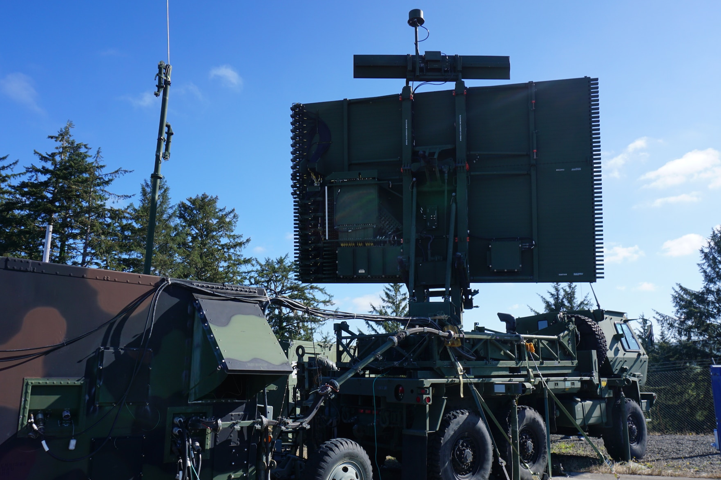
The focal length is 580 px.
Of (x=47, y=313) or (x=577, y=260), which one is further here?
(x=577, y=260)

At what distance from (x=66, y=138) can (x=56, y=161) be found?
173 cm

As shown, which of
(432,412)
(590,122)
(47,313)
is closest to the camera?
(47,313)

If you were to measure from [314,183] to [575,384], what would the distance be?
671cm

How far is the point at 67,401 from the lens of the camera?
5.00 meters

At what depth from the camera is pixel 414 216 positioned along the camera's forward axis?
11.9 m

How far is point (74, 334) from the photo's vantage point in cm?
516

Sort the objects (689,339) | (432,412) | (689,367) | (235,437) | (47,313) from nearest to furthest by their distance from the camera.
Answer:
1. (47,313)
2. (235,437)
3. (432,412)
4. (689,367)
5. (689,339)

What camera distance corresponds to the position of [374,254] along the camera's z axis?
1236cm

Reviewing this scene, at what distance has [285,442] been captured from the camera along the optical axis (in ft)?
26.3

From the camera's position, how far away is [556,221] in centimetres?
1180

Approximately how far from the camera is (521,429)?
364 inches

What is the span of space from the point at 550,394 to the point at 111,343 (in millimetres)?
7453

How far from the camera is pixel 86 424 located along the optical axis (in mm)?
5046

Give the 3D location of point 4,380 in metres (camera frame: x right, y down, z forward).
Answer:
(-2.93, 1.16, 4.71)

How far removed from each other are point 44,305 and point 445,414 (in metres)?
5.46

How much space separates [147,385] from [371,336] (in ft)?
14.1

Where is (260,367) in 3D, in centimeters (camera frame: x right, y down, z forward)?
(-101, 129, 578)

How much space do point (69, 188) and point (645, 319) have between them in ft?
73.9

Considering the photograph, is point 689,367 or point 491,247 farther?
point 689,367

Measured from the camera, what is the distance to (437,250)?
12.2 meters

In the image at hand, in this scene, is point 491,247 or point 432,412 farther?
point 491,247

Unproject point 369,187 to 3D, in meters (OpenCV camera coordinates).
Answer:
(0.18, -1.12, 12.28)
